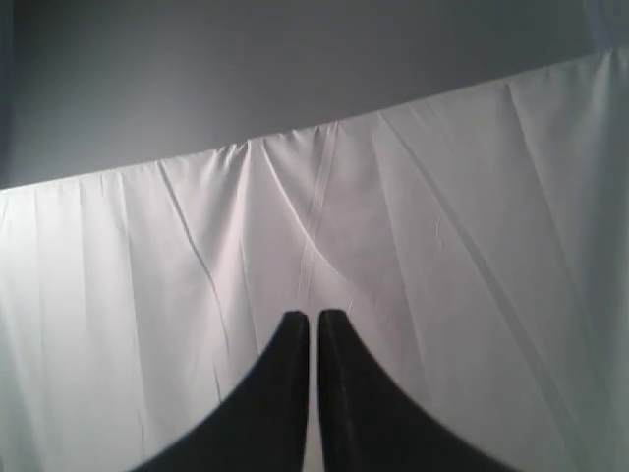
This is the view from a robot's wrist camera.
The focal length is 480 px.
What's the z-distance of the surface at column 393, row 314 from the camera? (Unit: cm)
About 84.1 cm.
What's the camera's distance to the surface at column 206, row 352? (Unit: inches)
About 36.6 in.
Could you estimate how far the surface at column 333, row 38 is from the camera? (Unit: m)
About 1.108 m.
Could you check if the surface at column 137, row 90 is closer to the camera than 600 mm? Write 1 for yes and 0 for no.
0
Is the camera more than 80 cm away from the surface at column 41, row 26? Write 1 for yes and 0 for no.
1
